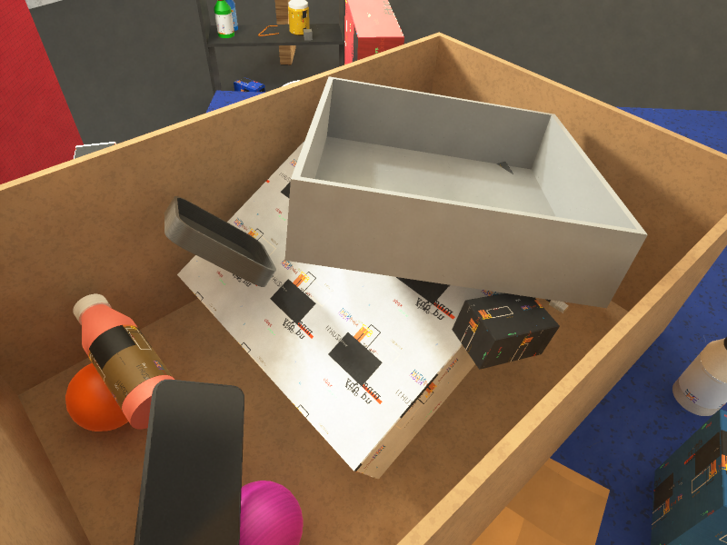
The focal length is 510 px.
<question>What's the distance from my viewpoint to the surface at 66,262?</question>
<answer>0.471 meters</answer>
<question>Is the bin at 458,170 nearer the camera than the box at 503,329, or is it the reverse?</question>
<answer>the box</answer>
<question>What's the depth of the surface at 100,355 in this frame?</question>
<answer>0.435 meters</answer>
<question>Does the tray at 213,247 appear closer to the camera than the surface at 562,313 in this picture?</question>
<answer>yes</answer>
<question>From where this photo was taken, how far away is the bottle at 120,357?</question>
<answer>0.429 meters</answer>
<question>Depth to the surface at 283,408, please.</question>
<answer>0.517 meters</answer>
<question>What depth does the camera see the surface at 263,477 at?</question>
<answer>0.468 meters</answer>
<question>Looking at this photo, what's the depth of the surface at 352,434?</question>
<answer>0.399 meters</answer>
